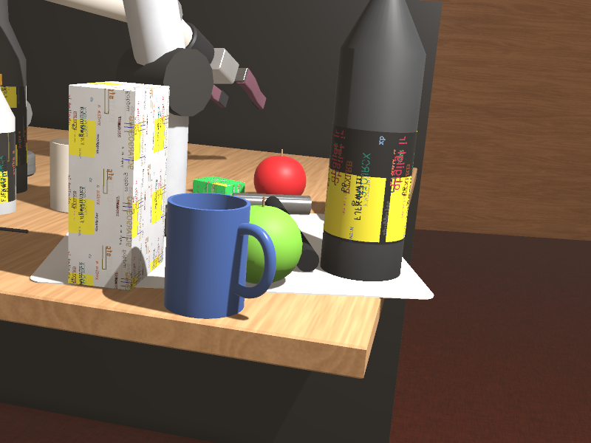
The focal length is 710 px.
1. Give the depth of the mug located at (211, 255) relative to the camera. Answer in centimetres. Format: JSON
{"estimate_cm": 59.0}
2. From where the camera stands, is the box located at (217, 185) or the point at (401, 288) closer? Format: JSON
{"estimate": "point at (401, 288)"}
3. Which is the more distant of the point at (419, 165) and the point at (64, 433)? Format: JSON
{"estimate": "point at (64, 433)"}
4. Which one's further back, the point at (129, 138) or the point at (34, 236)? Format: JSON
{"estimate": "point at (34, 236)"}
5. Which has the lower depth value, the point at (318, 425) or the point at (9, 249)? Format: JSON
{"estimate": "point at (9, 249)"}
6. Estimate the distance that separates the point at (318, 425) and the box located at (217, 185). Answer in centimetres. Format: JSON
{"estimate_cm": 87.8}
